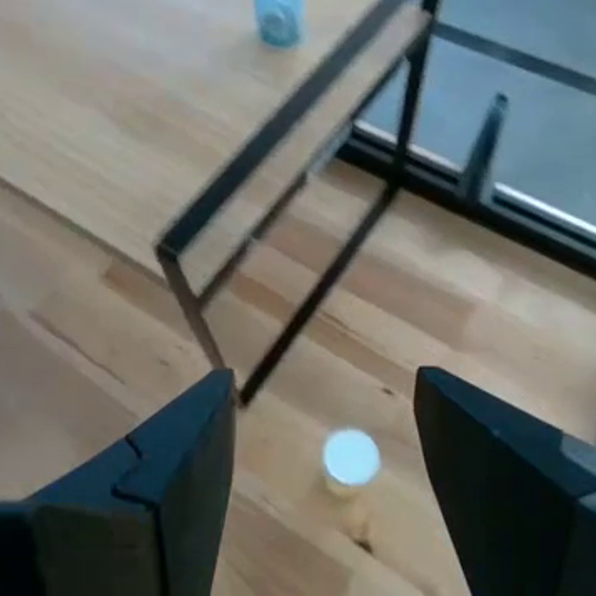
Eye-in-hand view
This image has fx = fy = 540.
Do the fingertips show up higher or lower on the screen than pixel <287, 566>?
higher
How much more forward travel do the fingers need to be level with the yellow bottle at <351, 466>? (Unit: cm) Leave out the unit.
11.7
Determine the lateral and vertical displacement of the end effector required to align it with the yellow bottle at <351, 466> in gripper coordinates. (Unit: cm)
2.1 to the right, 11.0 down
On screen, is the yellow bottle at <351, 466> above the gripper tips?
no
